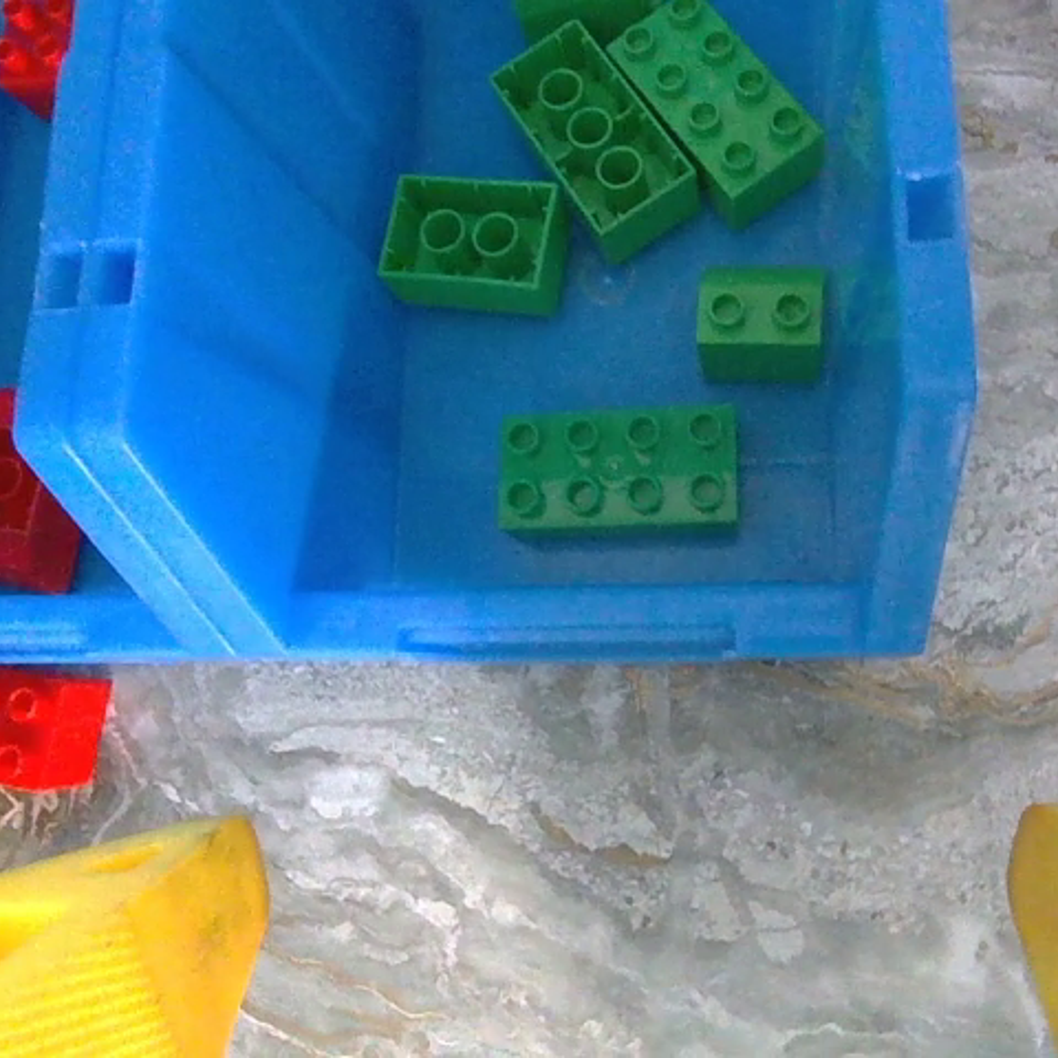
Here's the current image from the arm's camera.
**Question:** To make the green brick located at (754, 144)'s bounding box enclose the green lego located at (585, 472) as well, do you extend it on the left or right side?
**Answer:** left

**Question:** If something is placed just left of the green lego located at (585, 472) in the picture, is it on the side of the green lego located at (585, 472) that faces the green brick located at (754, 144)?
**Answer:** no

